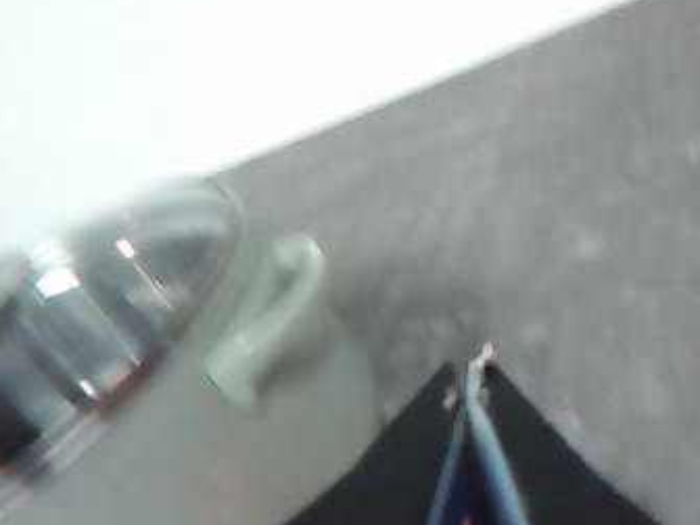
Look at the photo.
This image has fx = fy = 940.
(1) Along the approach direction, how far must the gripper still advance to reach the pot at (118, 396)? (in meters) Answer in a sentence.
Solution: I'd say 0.163 meters.
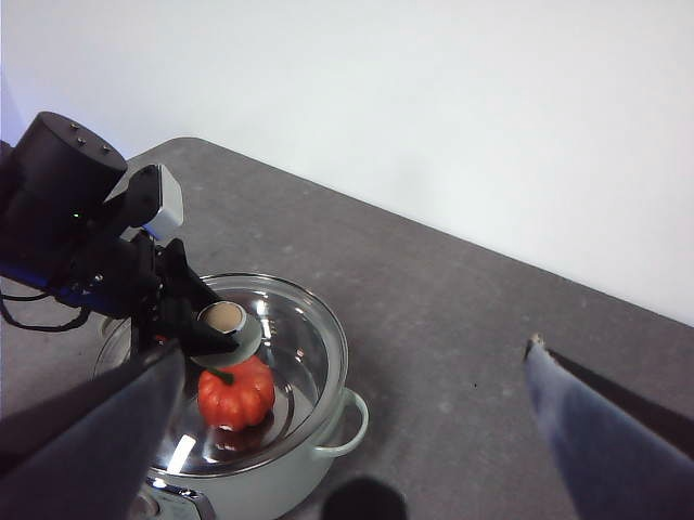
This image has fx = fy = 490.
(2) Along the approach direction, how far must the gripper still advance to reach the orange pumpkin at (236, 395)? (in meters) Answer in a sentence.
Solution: I'd say 0.292 meters.
